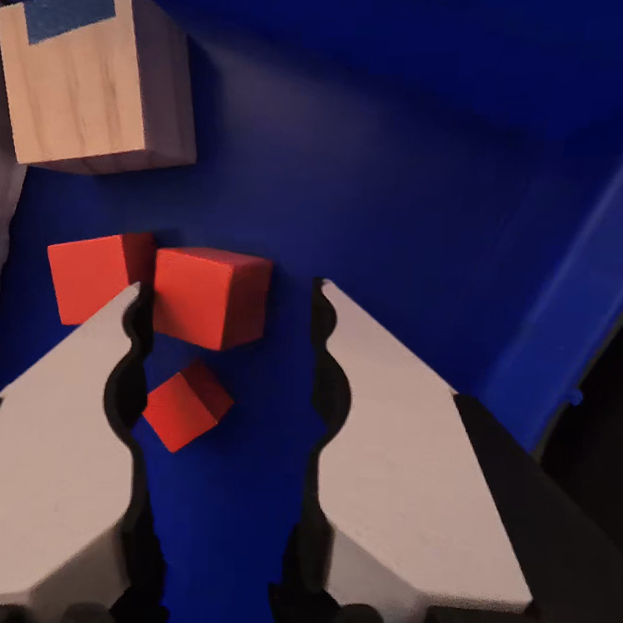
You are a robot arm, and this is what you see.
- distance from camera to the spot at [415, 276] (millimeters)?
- 165 millimeters
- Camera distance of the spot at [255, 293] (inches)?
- 6.1 inches
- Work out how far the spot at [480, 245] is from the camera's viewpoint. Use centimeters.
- 16.1 centimeters
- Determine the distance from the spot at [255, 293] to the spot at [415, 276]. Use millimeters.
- 48 millimeters
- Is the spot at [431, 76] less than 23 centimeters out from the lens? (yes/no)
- yes
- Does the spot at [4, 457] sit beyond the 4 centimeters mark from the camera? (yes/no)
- yes
